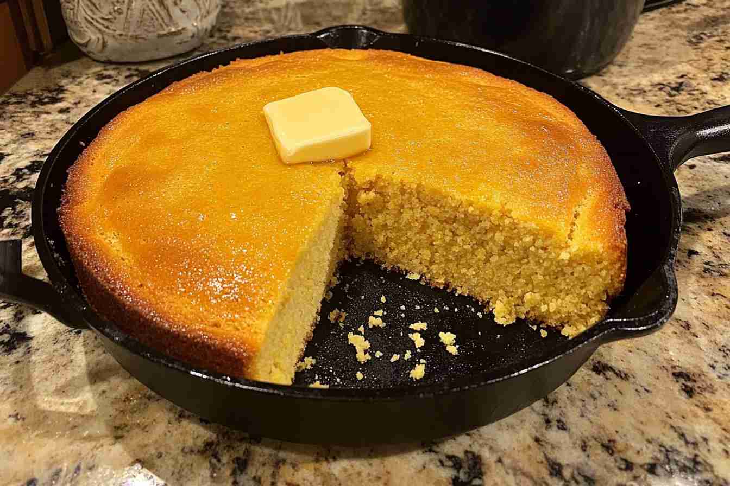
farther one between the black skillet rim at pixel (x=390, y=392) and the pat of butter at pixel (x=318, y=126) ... pat of butter
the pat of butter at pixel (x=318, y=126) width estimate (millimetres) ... 32
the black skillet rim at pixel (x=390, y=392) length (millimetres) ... 228
